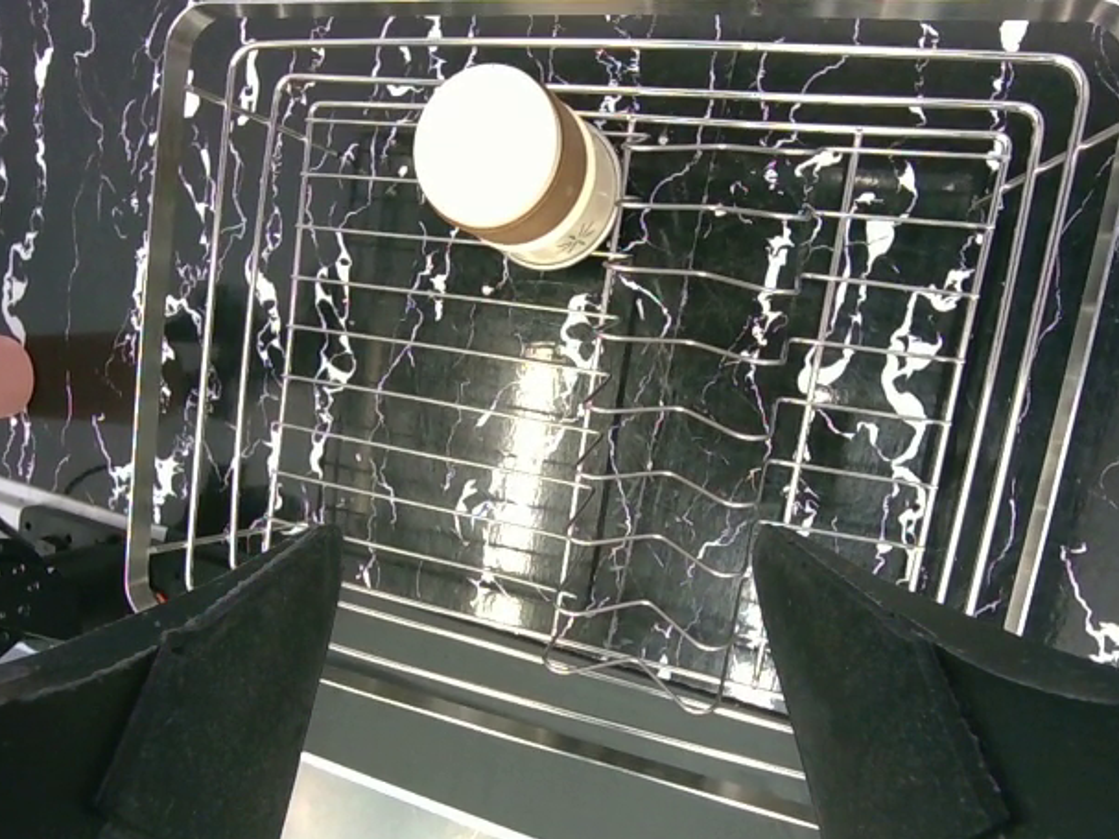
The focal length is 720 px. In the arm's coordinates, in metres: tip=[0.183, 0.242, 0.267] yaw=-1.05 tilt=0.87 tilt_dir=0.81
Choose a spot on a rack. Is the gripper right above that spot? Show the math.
Rack: pixel (1046, 369)
Spot straight below the gripper: (706, 465)
Error right in the image: about 0.159 m
Error up in the image: about 0.047 m
Image right, in the arm's axes = (cos(yaw), sin(yaw)) = (cos(-1.05), sin(-1.05)) = (0.498, -0.867)
Image up, in the arm's axes = (-sin(yaw), cos(yaw)) = (0.867, 0.498)
Move = error right * image right + error up * image up = 0.159 * (0.498, -0.867) + 0.047 * (0.867, 0.498) = (0.120, -0.114) m
Goal = tip + move = (0.183, 0.242) + (0.120, -0.114) = (0.303, 0.128) m
Length of the move = sqrt(0.120^2 + (-0.114)^2) = 0.166 m
Lined up (within 0.02 m)? 0.166 >= 0.02, so no
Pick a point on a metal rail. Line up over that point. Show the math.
Metal rail: pixel (566, 740)
Spot straight below the gripper: (706, 465)
Error right in the image: about -0.082 m
Error up in the image: about -0.164 m
Image right, in the arm's axes = (cos(yaw), sin(yaw)) = (cos(-1.05), sin(-1.05)) = (0.498, -0.867)
Image up, in the arm's axes = (-sin(yaw), cos(yaw)) = (0.867, 0.498)
Move = error right * image right + error up * image up = -0.082 * (0.498, -0.867) + (-0.164) * (0.867, 0.498) = (-0.183, -0.011) m
Goal = tip + move = (0.183, 0.242) + (-0.183, -0.011) = (0.000, 0.231) m
Length of the move = sqrt((-0.183)^2 + (-0.011)^2) = 0.183 m
Already lined up (within 0.02 m)? 0.183 >= 0.02, so no
